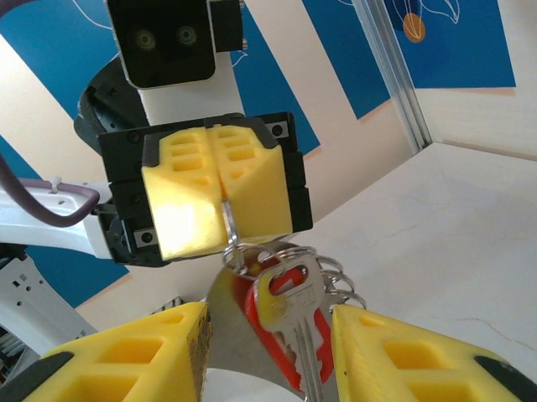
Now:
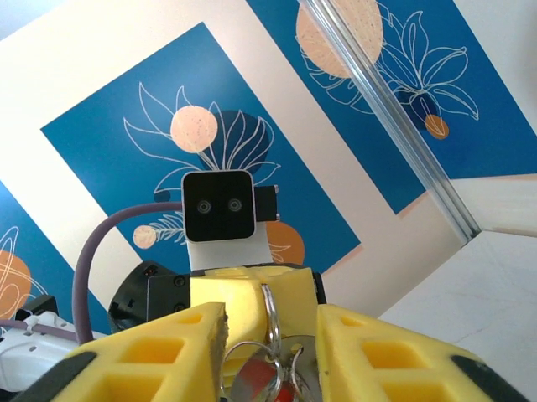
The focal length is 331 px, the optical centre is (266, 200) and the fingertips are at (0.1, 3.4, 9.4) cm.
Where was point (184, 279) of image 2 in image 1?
[138, 134]
